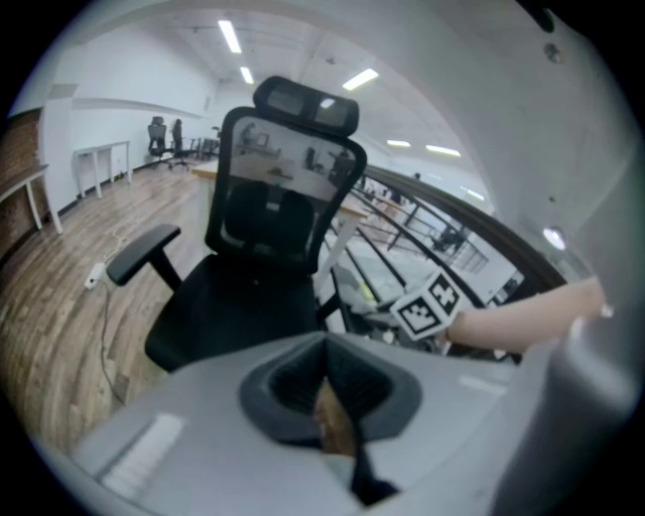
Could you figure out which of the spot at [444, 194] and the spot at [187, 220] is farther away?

spot at [187, 220]

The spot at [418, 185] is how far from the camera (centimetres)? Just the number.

56.1

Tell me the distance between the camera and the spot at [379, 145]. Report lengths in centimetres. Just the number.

458.6

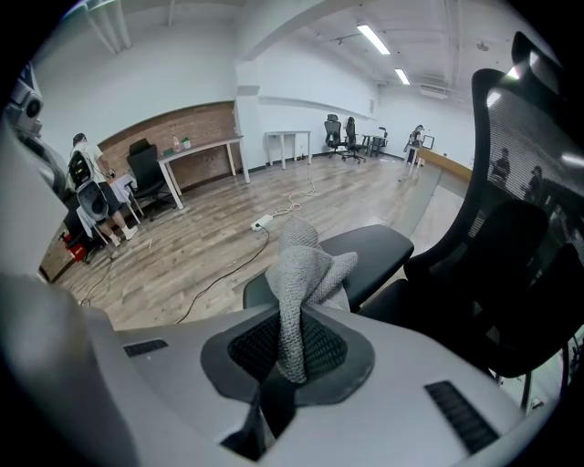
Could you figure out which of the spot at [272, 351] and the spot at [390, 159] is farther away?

spot at [390, 159]

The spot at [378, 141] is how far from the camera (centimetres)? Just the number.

385.5

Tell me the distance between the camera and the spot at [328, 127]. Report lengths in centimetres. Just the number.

296.8

